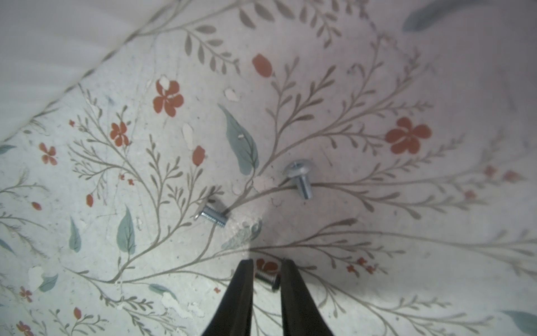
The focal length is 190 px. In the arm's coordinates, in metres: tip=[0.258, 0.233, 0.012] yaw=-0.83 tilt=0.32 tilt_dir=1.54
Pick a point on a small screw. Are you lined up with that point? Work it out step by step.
Small screw: at (266, 278)
Spot straight below the gripper: (270, 261)
Offset right in the picture ~ -0.002 m
Offset up in the picture ~ -0.010 m
Picture right, in the arm's axes = (cos(yaw), sin(yaw)) = (cos(-0.83), sin(-0.83)) = (0.675, -0.738)
Picture up, in the arm's axes = (-sin(yaw), cos(yaw)) = (0.738, 0.675)
Move = offset right * picture right + offset up * picture up = -0.002 * (0.675, -0.738) + (-0.010) * (0.738, 0.675) = (-0.009, -0.005) m
Target = tip + move = (0.258, 0.233) + (-0.009, -0.005) = (0.249, 0.228) m
Distance to move = sqrt((-0.009)**2 + (-0.005)**2) = 0.010 m
Lined up (within 0.02 m)? 0.010 < 0.02, so yes
